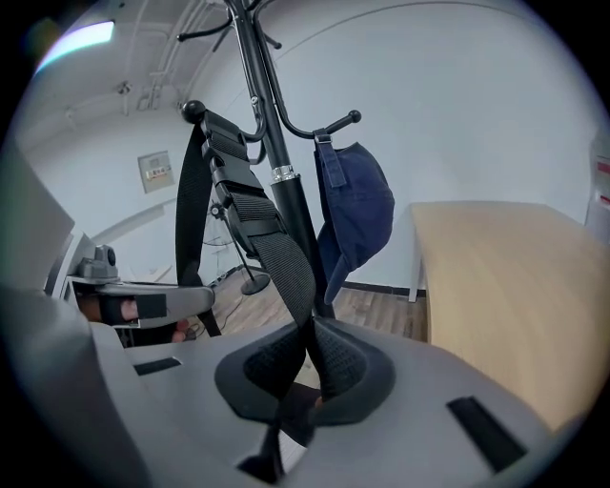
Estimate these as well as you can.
Q1. Could you estimate how far the blue cap seen at x=357, y=204 is from the camera? In centimetres, please.
A1. 18

Q2. Next, the distance between the blue cap seen at x=357, y=204 and pixel x=419, y=273. In centimetres, please.
A2. 112

Q3. Tell which is farther away: pixel x=303, y=322 or pixel x=419, y=273.
A3. pixel x=419, y=273

Q4. Which sits in front relative to the camera, pixel x=378, y=311 or pixel x=389, y=185?
A4. pixel x=389, y=185

